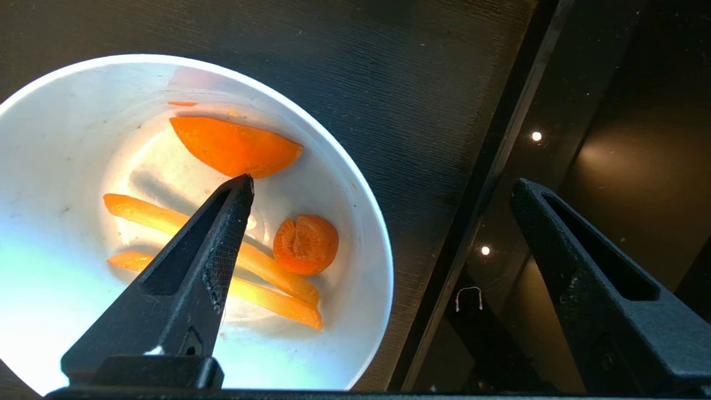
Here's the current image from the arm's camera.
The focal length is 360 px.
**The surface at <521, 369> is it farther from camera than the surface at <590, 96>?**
yes

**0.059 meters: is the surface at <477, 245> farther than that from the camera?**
yes

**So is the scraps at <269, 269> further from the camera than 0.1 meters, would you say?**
yes

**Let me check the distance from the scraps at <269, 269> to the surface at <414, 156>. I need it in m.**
0.071 meters

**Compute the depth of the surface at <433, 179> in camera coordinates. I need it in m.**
0.137 meters

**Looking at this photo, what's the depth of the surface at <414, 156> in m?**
0.134 meters

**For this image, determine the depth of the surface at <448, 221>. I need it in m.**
0.142 meters

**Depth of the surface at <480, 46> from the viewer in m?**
0.123 meters

